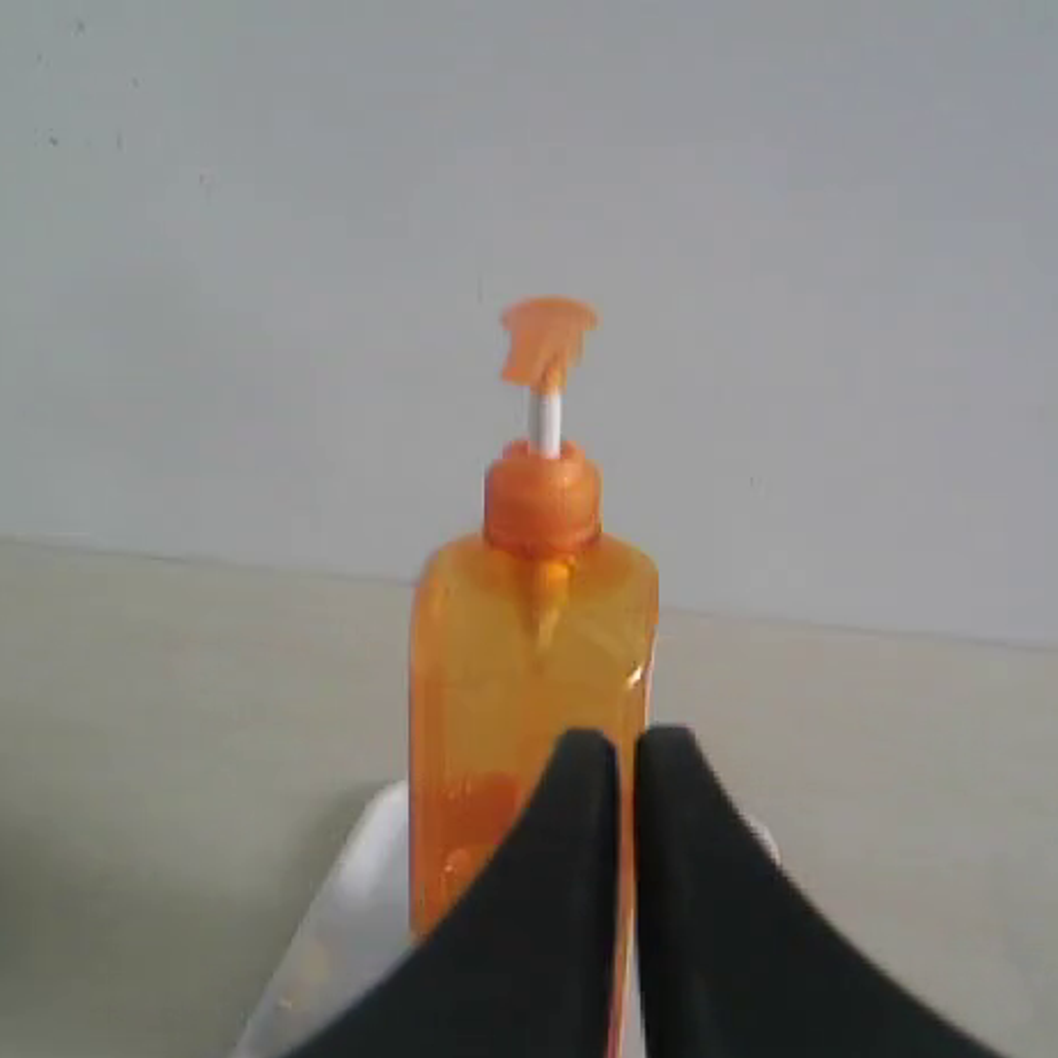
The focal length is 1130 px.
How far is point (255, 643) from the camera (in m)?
0.691
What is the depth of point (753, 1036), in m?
0.066
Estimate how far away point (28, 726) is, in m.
0.608
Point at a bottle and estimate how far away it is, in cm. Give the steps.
Location: (535, 609)
Opposite edges: (411, 675), (646, 695)
Apparent size = sqrt((646 - 411)**2 + (695 - 675)**2) = 236 px
Actual size ~ 7.0 cm
Depth = focal length * actual size / apparent size = 1130 * 7.0 / 236 = 33.5 cm
